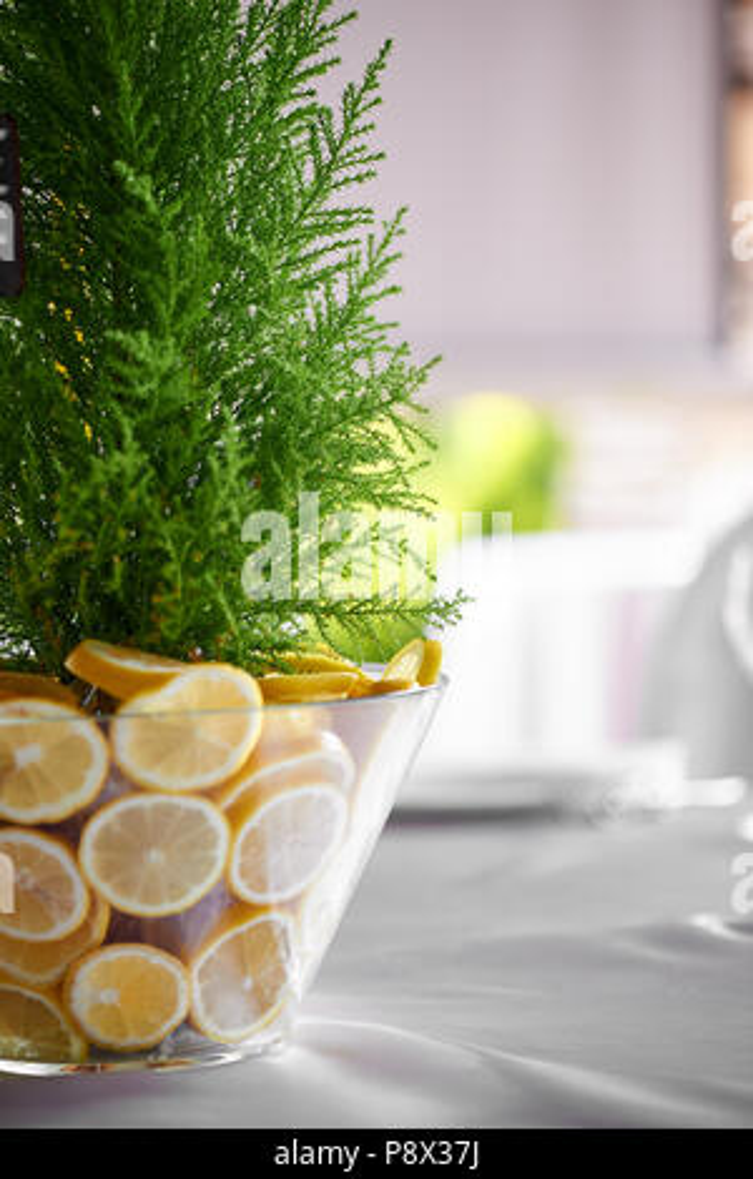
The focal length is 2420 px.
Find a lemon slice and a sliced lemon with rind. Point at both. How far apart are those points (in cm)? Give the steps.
Lemon slice: at (189, 728), depth ~ 86.6 cm
Sliced lemon with rind: at (154, 854), depth ~ 88.0 cm
Gap in the image plane ~ 4.8 cm
Depth gap = 88.0 - 86.6 = 1.4 cm
Total distance = sqrt(gap in the image plane**2 + depth gap**2) = sqrt(4.8**2 + 1.4**2) = 5.0 cm
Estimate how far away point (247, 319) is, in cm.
95.1
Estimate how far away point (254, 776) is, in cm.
89.0
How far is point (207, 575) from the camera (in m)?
0.899
